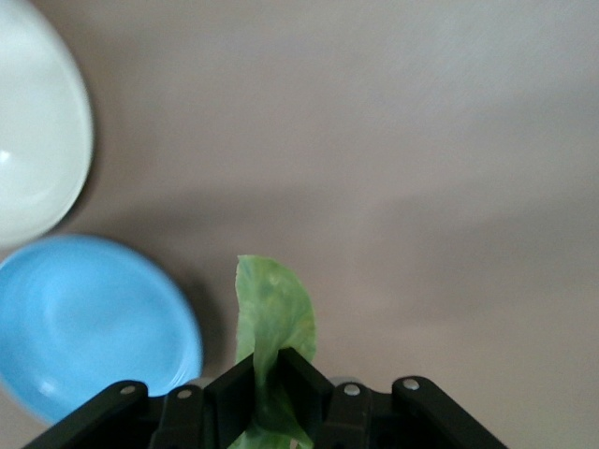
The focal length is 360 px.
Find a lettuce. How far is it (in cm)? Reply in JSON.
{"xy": [273, 313], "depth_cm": 14.1}
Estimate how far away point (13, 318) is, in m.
0.325
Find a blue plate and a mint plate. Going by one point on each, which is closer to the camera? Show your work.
Blue plate: at (85, 327), depth ≈ 33.1 cm
Mint plate: at (33, 168), depth ≈ 28.7 cm
Compare the depths: 28.7 < 33.1
Answer: mint plate
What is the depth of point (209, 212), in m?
0.292
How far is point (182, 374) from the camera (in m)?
0.329
